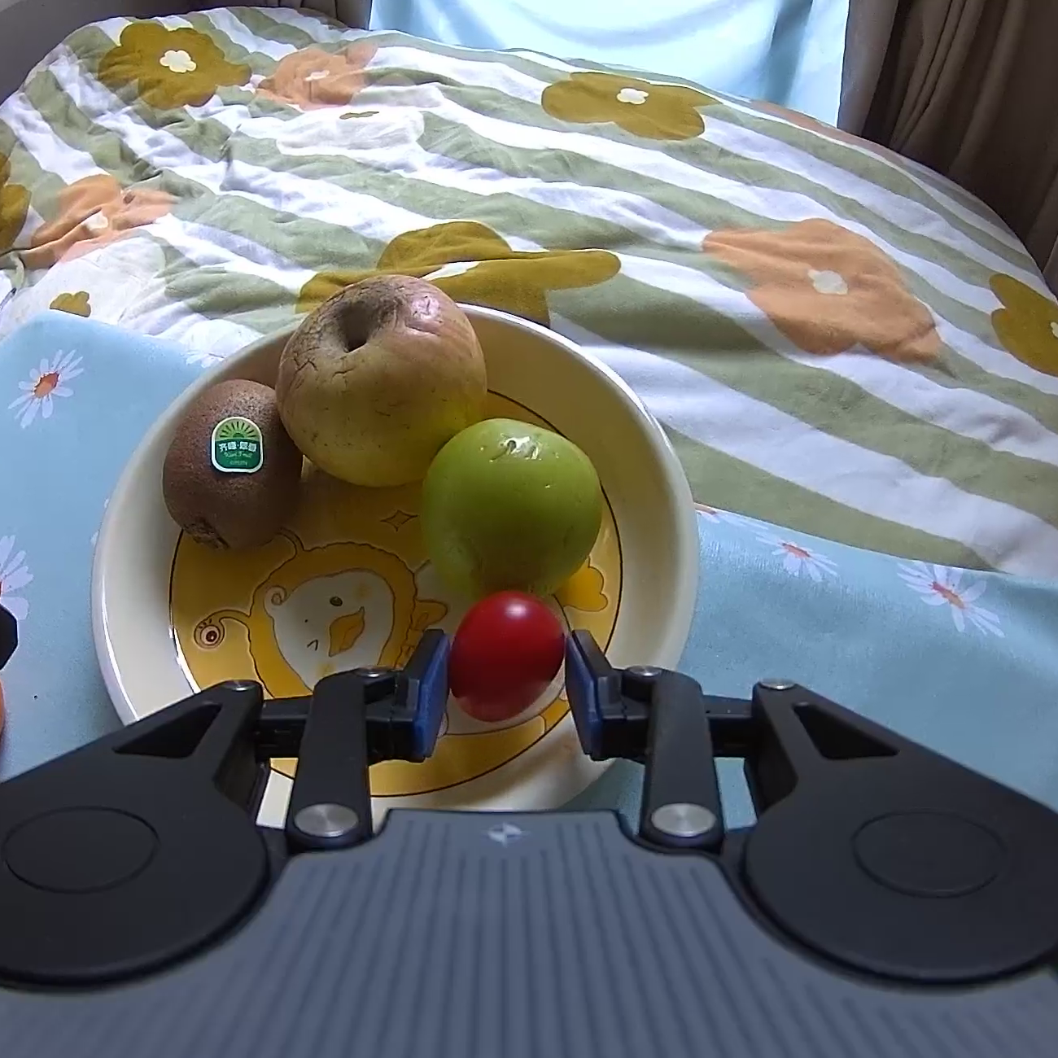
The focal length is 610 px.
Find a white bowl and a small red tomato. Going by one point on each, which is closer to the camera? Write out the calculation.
White bowl: pixel (120, 586), depth ≈ 17.3 cm
Small red tomato: pixel (507, 668), depth ≈ 12.8 cm
Compare the depths: 12.8 < 17.3
Answer: small red tomato
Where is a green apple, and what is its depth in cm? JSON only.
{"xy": [511, 509], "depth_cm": 16.5}
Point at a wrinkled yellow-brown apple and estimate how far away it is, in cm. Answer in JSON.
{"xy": [381, 382], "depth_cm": 17.3}
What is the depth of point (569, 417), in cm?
21.8
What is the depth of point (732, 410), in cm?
47.6
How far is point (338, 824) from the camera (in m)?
0.057
